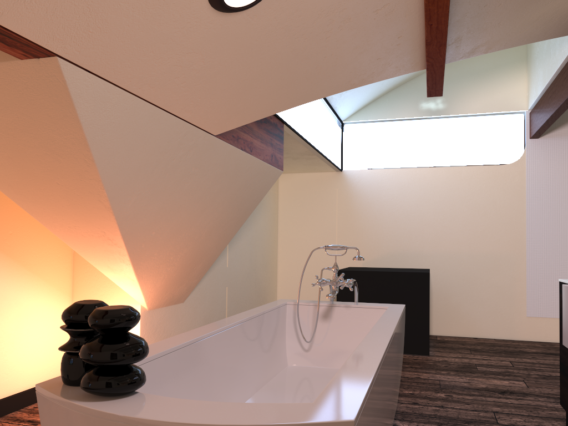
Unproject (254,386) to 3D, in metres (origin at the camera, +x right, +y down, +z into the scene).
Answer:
(-0.15, 0.75, 2.41)

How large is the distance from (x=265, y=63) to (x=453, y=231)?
4.08 metres

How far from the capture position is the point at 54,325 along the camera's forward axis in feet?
10.7

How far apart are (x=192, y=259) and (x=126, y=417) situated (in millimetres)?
2346

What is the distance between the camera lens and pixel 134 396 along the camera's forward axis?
115cm

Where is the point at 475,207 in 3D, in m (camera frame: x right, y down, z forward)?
(2.14, -0.28, 5.50)

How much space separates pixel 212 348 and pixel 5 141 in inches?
44.1

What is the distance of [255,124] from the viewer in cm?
306

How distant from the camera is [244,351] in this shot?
2.35 metres

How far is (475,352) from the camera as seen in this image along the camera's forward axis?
186 inches

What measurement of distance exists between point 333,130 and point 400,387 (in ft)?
10.3

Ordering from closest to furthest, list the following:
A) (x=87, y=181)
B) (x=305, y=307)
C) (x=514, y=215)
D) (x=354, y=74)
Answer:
(x=87, y=181) < (x=354, y=74) < (x=305, y=307) < (x=514, y=215)

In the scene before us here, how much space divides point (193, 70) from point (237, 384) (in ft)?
4.47

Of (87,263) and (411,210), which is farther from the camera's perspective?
(411,210)

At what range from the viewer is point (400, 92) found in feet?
19.1

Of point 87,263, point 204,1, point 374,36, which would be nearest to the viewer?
point 204,1

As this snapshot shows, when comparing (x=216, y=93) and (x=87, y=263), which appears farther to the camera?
(x=87, y=263)

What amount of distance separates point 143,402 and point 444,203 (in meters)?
5.03

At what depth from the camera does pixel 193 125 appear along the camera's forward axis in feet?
7.41

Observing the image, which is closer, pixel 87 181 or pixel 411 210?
pixel 87 181

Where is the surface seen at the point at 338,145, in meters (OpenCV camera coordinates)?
(0.66, -1.07, 5.98)

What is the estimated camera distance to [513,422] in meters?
2.86

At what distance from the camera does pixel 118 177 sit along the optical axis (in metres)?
2.06
